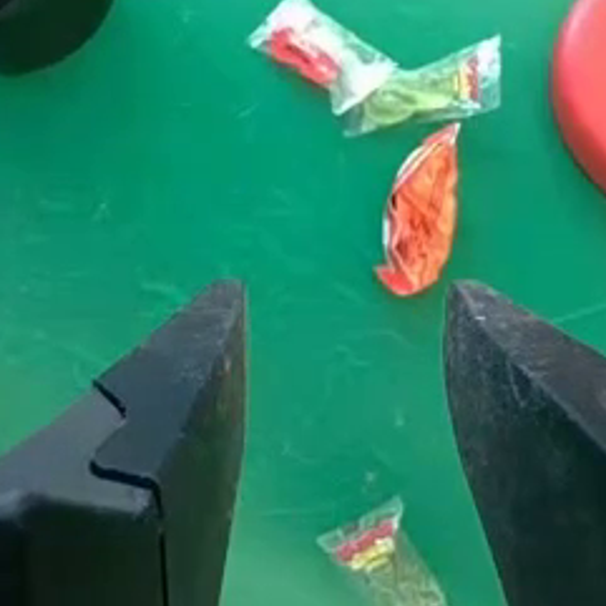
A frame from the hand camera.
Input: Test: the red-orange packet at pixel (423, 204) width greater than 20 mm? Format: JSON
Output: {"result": true}
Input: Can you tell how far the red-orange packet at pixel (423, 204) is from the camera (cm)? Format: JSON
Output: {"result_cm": 36.4}
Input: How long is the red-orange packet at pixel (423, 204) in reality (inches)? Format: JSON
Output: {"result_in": 3.0}
